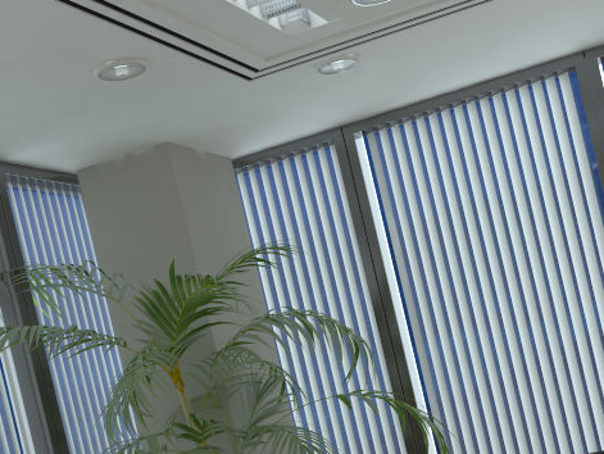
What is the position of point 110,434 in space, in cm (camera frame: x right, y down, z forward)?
(-96, 104, 572)

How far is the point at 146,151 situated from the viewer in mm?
6592

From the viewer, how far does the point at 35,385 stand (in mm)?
5931

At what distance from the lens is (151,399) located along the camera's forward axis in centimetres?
651

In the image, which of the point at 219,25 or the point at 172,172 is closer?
the point at 219,25

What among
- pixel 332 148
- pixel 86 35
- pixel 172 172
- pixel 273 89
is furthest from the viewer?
pixel 332 148

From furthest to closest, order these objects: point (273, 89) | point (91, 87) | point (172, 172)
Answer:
point (172, 172)
point (273, 89)
point (91, 87)

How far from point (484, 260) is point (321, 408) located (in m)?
1.40

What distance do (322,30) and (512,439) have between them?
2.84 meters

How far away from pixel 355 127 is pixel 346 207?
49 centimetres

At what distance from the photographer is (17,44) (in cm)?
463

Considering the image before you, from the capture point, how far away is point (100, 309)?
6945mm

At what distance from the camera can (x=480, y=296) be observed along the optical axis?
6.82 meters

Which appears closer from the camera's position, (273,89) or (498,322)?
(273,89)

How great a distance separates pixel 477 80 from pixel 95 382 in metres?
2.82

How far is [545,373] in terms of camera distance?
21.6 feet

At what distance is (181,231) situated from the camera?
255 inches

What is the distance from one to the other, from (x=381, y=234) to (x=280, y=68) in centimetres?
173

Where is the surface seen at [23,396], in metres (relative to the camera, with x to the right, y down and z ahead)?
(-1.43, 0.88, 5.96)

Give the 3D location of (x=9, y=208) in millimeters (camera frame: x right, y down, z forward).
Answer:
(-1513, -81, 6172)

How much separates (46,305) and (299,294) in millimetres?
1645

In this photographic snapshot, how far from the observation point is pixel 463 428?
6.77 m

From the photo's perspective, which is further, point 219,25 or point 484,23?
point 484,23
